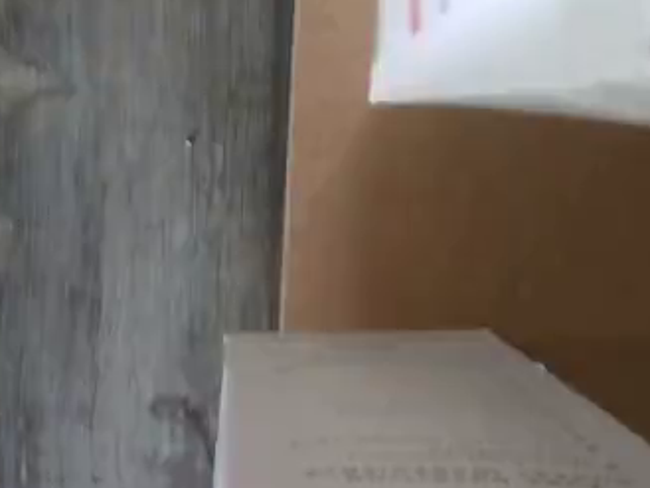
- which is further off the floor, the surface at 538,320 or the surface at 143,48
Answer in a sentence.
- It's the surface at 538,320.
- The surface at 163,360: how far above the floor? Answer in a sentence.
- Its height is 0.0 centimetres.
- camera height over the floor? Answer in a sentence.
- It's 37.8 centimetres up.
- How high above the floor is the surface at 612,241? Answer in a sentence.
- Its height is 7.5 centimetres.
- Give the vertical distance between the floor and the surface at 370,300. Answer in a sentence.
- Its height is 7.1 centimetres.
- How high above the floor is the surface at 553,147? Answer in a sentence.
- Its height is 7.3 centimetres.
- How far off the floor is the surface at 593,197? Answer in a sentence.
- Its height is 7.4 centimetres.
